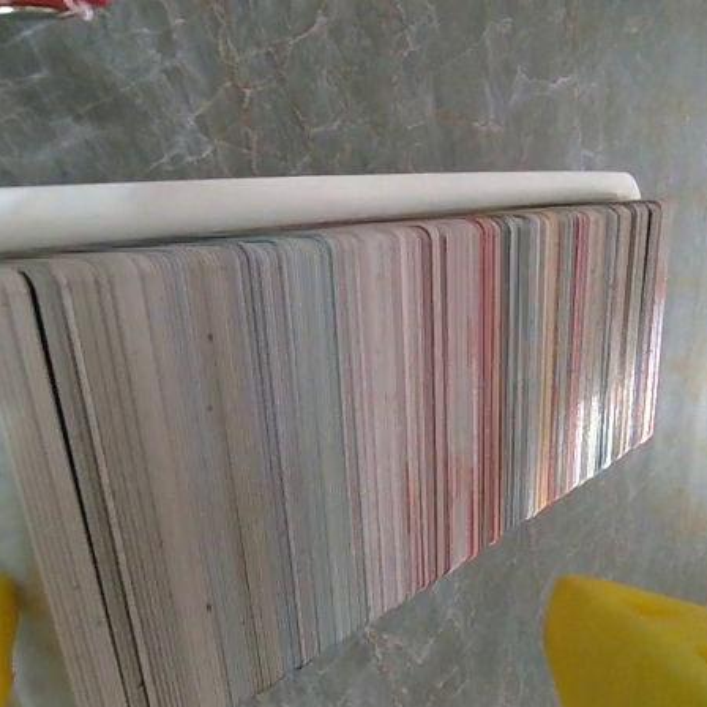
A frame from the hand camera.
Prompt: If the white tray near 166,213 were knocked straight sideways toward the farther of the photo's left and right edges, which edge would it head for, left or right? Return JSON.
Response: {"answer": "right"}

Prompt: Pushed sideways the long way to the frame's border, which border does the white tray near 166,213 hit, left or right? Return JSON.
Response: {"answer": "right"}

